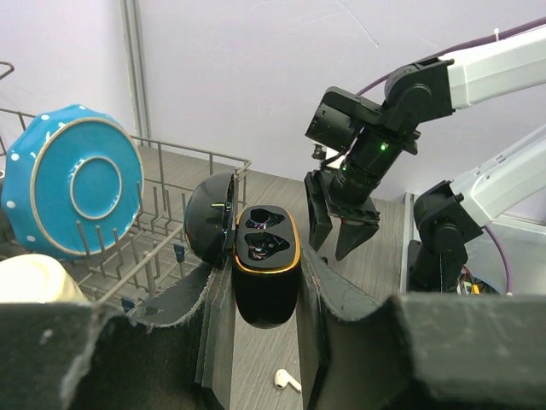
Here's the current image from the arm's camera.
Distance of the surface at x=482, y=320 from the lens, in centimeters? 3.3 centimeters.
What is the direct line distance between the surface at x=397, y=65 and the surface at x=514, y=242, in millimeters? 411 millimeters.
